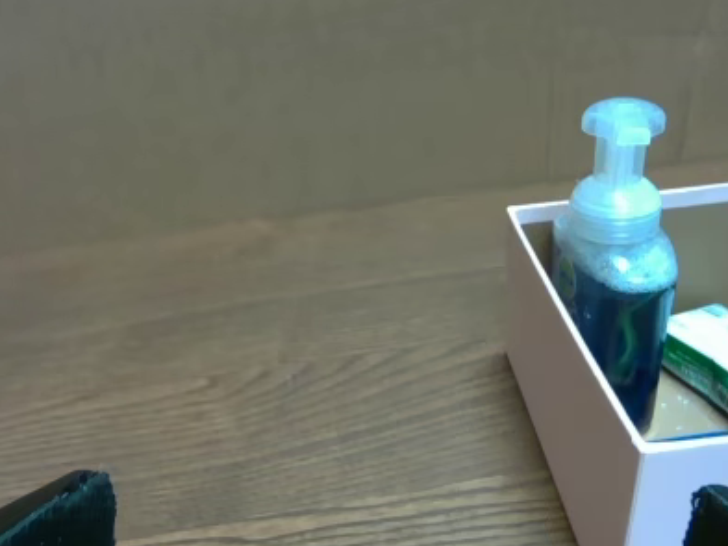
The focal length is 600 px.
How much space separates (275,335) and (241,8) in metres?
0.288

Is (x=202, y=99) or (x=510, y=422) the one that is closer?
(x=510, y=422)

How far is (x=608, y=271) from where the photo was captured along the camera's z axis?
273mm

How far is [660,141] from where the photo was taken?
609 millimetres

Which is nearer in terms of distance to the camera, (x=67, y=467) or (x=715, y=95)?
(x=67, y=467)

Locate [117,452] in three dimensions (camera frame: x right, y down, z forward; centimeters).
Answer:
(-14.3, 10.5, 35.4)

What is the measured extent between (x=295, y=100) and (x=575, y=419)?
420mm

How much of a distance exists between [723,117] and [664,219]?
34.8 cm

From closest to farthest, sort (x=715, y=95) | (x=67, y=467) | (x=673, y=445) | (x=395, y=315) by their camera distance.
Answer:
(x=673, y=445) → (x=67, y=467) → (x=395, y=315) → (x=715, y=95)

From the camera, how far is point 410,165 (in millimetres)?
606

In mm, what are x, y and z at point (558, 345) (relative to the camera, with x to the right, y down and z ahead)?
(85, 31, 256)

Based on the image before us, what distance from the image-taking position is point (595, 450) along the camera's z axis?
0.220 m

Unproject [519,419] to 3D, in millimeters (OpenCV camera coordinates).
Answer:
(88, 83, 333)

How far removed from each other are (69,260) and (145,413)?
0.916 ft

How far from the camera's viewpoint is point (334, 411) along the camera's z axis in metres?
0.360

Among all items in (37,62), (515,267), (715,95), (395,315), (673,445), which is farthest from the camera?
(715,95)

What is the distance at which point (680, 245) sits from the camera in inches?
13.75

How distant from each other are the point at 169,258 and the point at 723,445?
49.4 cm

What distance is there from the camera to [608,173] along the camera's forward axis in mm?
271

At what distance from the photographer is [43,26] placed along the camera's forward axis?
528mm

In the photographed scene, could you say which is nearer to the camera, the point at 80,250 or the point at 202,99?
the point at 202,99

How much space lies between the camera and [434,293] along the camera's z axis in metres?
0.460

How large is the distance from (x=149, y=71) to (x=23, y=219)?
204 mm
